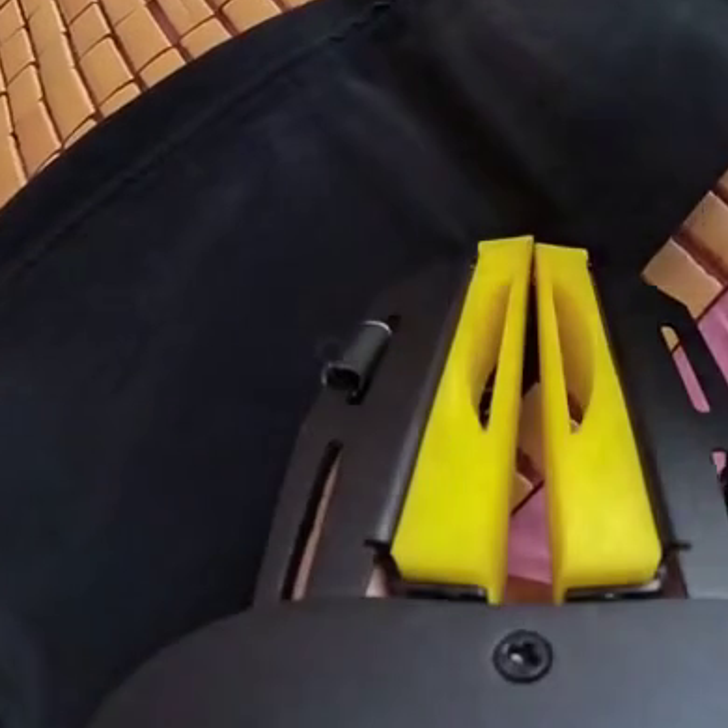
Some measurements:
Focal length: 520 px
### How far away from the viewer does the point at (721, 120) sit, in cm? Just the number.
16.0

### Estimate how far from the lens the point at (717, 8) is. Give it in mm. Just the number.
158

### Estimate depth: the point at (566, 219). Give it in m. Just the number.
0.174

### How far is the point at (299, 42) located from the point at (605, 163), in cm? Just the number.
14.6

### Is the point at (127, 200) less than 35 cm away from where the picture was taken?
yes

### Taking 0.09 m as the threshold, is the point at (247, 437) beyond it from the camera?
yes

